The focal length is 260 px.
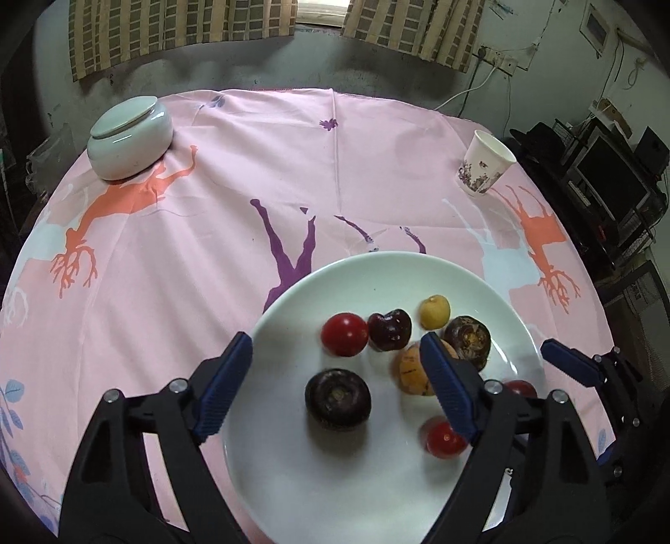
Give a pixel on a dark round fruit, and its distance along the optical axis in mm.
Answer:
(337, 398), 141 mm

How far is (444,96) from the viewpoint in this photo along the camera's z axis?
82.6 cm

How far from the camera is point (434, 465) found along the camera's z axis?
5.41 inches

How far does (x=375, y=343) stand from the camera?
0.569 feet

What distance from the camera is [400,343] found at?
0.171m

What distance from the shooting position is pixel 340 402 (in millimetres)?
139

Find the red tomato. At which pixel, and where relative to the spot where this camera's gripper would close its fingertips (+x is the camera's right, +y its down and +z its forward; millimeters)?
[344, 333], offset (6, 9, 31)

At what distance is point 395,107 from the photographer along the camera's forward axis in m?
0.441

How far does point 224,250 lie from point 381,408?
18.3 centimetres

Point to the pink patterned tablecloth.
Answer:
[209, 234]

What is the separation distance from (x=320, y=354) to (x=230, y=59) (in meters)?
0.997

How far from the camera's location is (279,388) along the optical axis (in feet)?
0.495

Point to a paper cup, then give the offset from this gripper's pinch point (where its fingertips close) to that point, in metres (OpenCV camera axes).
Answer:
(483, 167), offset (0.201, -0.168, 0.157)

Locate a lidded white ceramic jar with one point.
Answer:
(129,138)

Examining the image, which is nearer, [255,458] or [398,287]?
[255,458]

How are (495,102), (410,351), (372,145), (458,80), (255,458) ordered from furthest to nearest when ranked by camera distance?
(495,102) → (458,80) → (372,145) → (410,351) → (255,458)

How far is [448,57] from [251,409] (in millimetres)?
1009

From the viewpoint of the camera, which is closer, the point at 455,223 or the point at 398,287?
the point at 398,287

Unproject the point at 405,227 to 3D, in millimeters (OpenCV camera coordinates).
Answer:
(77, -42, 270)

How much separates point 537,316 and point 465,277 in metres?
0.133

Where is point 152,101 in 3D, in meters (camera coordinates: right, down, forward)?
(-0.245, -0.220, 0.226)

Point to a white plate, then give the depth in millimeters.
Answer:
(292,481), 120 millimeters

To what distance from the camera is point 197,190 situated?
0.819 ft
